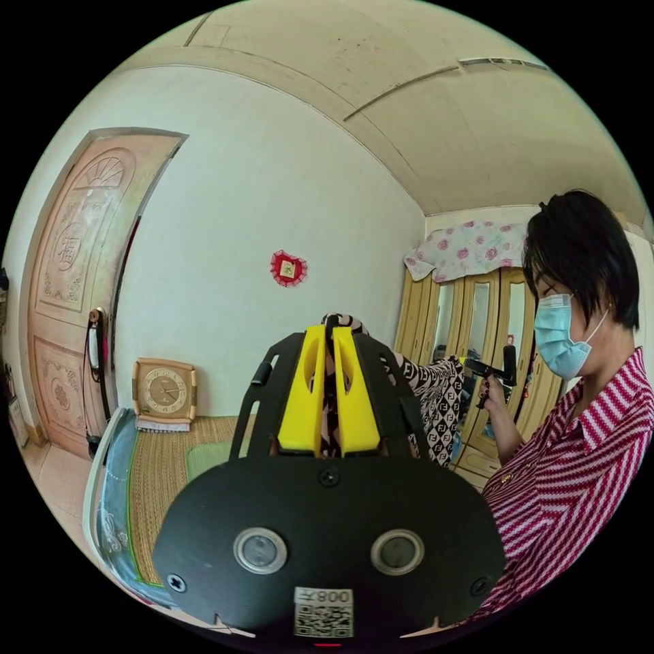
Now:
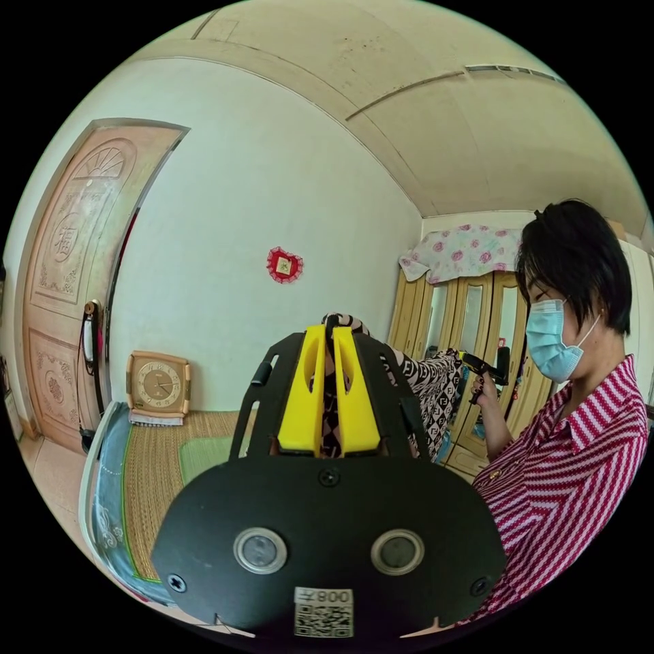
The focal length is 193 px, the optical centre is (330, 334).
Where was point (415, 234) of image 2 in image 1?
[418, 233]
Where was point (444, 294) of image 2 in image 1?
[451, 293]
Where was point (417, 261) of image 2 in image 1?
[422, 260]
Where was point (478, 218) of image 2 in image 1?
[482, 214]
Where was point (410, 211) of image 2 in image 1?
[413, 210]
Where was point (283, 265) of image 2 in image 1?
[286, 268]
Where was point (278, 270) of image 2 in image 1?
[282, 273]
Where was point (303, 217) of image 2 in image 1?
[305, 220]
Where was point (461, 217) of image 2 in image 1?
[465, 214]
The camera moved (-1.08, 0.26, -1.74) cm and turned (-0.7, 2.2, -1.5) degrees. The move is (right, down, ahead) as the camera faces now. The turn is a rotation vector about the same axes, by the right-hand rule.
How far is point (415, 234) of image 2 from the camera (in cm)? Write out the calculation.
In image 1: (418, 233)
Lens distortion: too large to triangulate
Estimated depth ~ 279.8 cm
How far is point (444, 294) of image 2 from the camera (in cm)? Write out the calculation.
In image 1: (451, 293)
Lens distortion: too large to triangulate
Estimated depth ~ 209.3 cm
